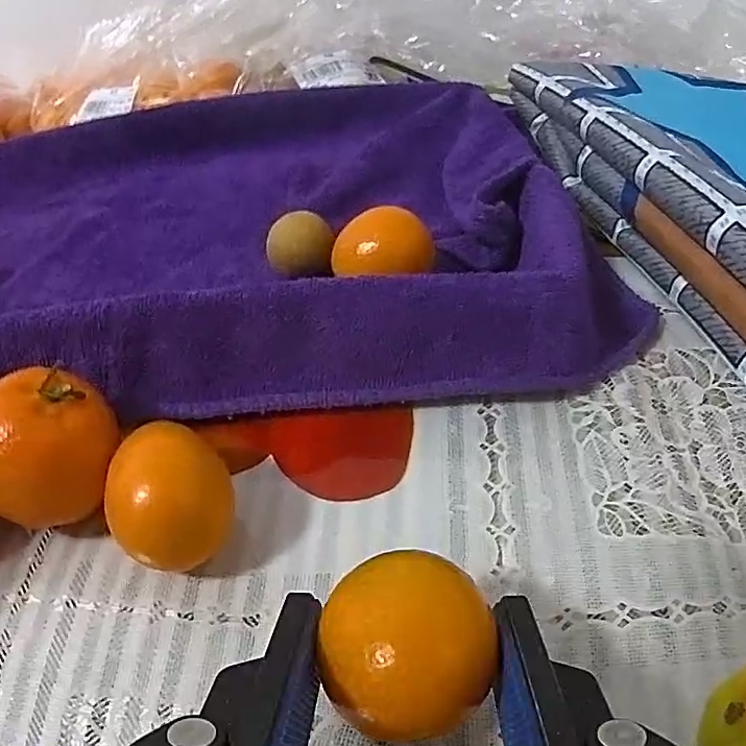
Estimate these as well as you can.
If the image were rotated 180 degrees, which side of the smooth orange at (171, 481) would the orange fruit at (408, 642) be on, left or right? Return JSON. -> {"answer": "left"}
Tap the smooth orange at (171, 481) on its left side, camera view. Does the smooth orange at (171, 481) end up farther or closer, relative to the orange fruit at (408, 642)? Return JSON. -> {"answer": "closer"}
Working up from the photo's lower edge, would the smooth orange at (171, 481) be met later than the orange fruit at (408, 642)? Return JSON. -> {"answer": "yes"}
